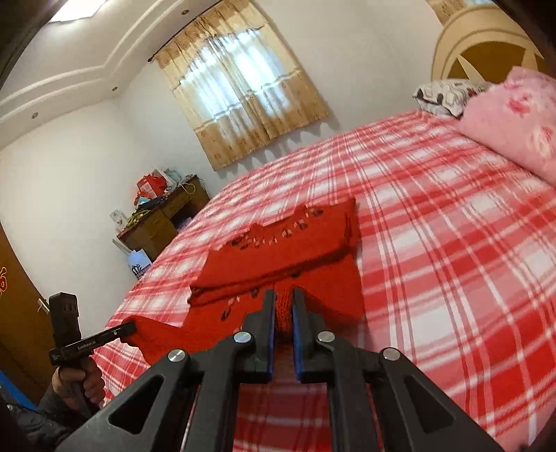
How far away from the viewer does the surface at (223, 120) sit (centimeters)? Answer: 200.7 cm
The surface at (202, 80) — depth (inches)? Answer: 69.8 in
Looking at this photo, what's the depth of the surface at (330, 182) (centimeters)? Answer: 61.5 cm
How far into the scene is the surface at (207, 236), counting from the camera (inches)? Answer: 30.6 in
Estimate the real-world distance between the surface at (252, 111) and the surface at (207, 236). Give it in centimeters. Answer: 168.2 cm
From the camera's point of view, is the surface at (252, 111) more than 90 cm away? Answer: yes
